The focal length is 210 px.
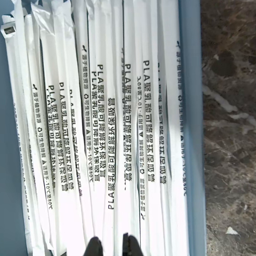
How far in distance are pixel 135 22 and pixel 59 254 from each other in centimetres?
21.5

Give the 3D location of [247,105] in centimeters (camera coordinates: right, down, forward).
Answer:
(8.6, -1.5, 15.9)

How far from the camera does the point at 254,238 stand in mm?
168

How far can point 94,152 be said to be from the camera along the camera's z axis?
18.5 centimetres

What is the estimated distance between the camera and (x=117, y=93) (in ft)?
0.57

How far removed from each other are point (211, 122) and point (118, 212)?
107 mm

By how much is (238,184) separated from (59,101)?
16.3 cm

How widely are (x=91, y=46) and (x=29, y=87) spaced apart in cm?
7.2

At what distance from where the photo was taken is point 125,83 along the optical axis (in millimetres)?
172

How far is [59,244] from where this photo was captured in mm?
203

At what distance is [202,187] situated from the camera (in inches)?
5.29

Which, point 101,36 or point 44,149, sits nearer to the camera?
point 101,36

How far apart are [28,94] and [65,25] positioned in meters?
0.07

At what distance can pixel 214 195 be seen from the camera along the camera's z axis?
0.563 feet

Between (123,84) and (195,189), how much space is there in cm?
9.4

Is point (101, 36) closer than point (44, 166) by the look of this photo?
Yes

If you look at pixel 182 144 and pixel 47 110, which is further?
pixel 47 110

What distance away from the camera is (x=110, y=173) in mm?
181

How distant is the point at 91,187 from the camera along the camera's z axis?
0.626ft

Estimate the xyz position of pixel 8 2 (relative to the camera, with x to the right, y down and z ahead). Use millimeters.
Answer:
(-110, -108, 178)

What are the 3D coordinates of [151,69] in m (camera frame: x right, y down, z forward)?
(0.018, -0.043, 0.164)
